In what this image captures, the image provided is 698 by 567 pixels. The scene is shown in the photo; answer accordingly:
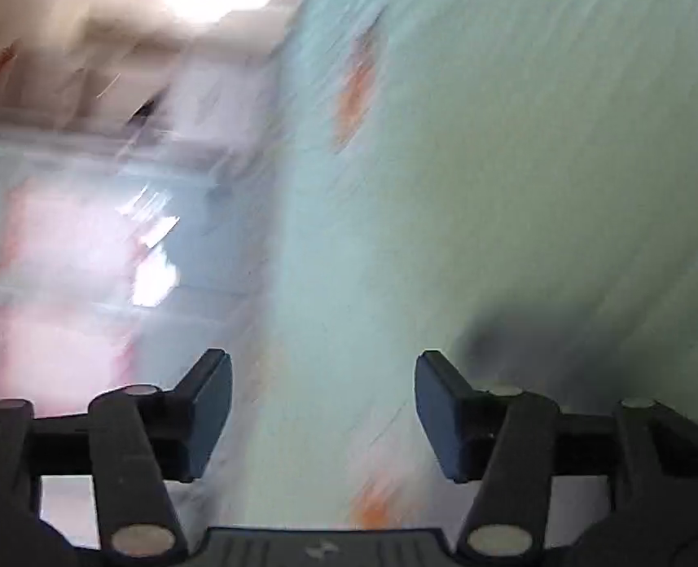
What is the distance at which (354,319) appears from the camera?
13.74 inches

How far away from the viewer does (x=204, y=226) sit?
232.3 cm

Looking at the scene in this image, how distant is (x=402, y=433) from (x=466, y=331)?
0.223ft

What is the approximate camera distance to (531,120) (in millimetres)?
166

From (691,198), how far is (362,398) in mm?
229

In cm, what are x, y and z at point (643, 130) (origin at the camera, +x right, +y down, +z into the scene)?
(6.2, -3.1, 11.5)

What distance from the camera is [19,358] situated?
2.217 meters

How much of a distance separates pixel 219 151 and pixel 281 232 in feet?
5.276

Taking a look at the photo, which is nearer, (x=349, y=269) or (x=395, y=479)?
(x=395, y=479)

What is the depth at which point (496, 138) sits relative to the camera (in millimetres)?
189

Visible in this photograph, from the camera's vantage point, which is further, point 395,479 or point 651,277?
point 395,479

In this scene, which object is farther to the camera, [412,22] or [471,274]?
[412,22]

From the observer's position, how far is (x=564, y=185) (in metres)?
0.146

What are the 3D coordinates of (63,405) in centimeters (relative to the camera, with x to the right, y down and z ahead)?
(-115.8, 52.2, 227.5)

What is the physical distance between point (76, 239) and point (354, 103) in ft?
6.893

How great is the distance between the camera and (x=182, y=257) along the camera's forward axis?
2318 mm

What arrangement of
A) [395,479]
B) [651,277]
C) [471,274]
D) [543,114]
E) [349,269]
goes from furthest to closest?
[349,269]
[395,479]
[471,274]
[543,114]
[651,277]

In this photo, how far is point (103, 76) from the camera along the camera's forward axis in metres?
2.535

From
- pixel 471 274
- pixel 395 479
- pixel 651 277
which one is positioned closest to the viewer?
pixel 651 277

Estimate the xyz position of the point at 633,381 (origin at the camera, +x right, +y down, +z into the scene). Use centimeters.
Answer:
(5.7, 2.1, 11.2)

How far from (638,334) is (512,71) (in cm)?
10.2

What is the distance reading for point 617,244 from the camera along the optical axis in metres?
0.122
